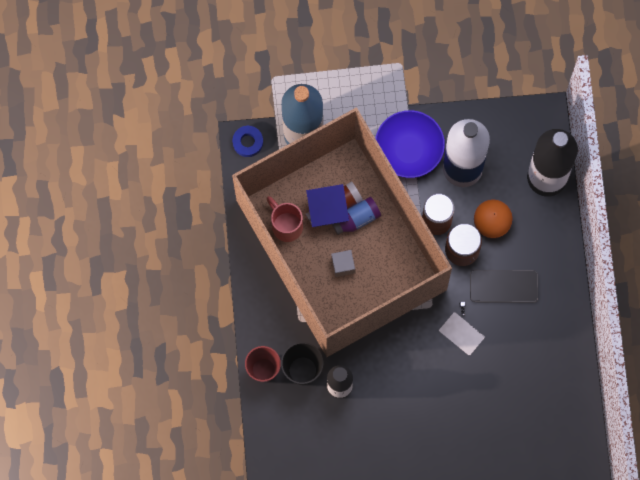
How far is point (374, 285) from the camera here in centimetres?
502.3

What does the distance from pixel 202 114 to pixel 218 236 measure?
326 millimetres

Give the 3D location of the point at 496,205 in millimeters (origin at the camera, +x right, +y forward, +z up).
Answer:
(380, 4991, 74)

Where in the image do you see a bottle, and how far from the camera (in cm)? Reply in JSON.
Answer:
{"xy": [358, 216], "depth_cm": 500.8}

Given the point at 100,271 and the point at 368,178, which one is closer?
the point at 368,178

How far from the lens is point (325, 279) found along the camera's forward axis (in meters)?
5.027

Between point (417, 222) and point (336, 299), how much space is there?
0.272 metres

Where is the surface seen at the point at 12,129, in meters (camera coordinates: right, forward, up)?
(-0.791, 5.958, 0.284)

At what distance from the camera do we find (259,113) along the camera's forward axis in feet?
19.565

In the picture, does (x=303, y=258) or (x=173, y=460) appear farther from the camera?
(x=173, y=460)

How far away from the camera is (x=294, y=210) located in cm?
501.6

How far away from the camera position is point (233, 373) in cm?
581.0

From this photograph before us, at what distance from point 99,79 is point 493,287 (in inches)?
57.13

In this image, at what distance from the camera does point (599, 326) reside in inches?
194.79

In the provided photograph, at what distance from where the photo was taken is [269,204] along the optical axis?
16.517ft

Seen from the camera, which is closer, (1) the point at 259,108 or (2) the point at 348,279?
(2) the point at 348,279

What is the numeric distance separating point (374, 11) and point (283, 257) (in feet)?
3.908

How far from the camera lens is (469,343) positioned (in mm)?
4995

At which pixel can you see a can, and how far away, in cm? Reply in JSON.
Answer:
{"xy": [438, 213], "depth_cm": 493.6}
